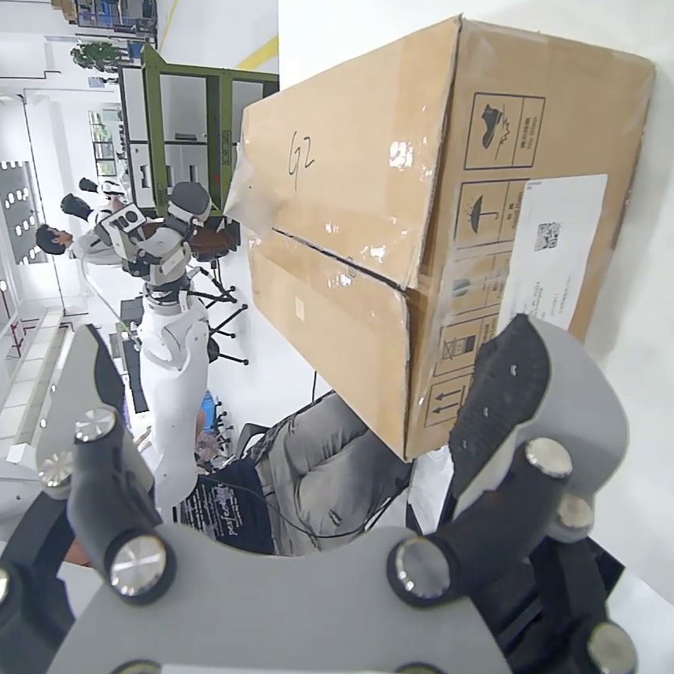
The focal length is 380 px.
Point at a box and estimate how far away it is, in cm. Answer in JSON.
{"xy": [441, 185], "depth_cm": 17.6}
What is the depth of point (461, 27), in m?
0.149
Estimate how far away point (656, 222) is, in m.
0.220
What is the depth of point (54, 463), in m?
0.077
